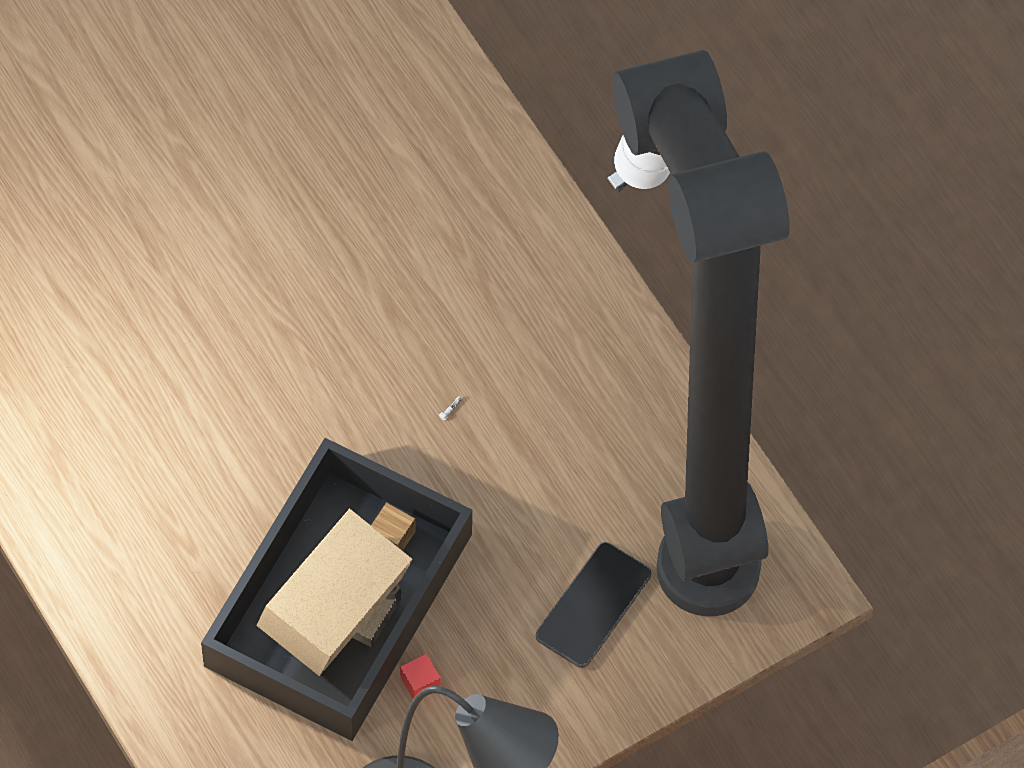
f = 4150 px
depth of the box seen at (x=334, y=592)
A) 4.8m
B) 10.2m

A) 4.8m

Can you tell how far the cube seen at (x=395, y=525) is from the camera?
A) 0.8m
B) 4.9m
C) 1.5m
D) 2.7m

B) 4.9m

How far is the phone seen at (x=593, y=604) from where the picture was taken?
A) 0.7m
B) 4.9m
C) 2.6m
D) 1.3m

B) 4.9m

